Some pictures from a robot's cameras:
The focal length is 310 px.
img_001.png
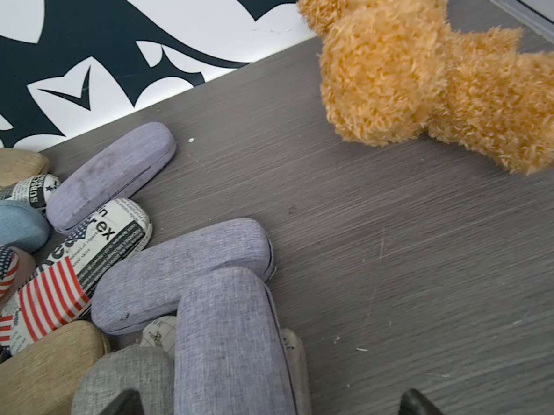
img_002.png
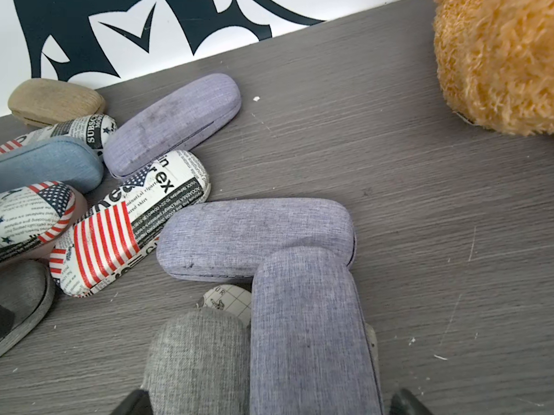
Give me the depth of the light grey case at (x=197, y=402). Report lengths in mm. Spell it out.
one hundred forty-nine millimetres
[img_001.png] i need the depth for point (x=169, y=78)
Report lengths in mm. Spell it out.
four hundred eighty-six millimetres
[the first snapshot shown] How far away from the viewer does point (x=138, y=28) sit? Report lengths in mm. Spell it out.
four hundred thirty-four millimetres
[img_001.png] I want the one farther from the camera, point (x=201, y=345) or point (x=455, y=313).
point (x=455, y=313)
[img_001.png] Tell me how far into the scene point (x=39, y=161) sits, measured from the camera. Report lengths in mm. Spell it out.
four hundred eleven millimetres
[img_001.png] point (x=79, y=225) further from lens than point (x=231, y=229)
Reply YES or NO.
YES
